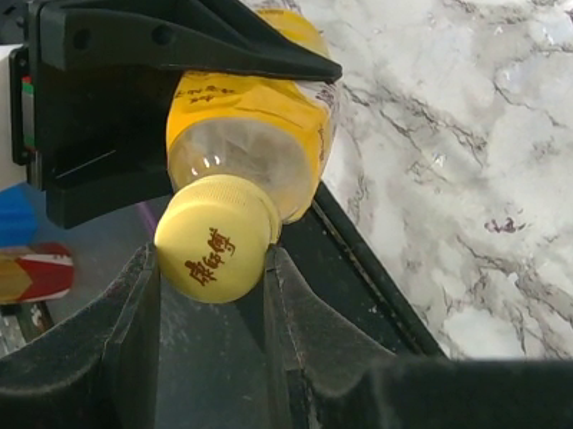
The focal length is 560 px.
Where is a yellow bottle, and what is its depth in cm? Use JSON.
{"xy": [248, 136], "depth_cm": 18.9}
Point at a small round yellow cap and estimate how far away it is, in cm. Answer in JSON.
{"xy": [219, 223], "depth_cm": 13.9}
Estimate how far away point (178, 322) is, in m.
0.594
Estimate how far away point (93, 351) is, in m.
0.080
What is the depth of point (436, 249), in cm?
40.5
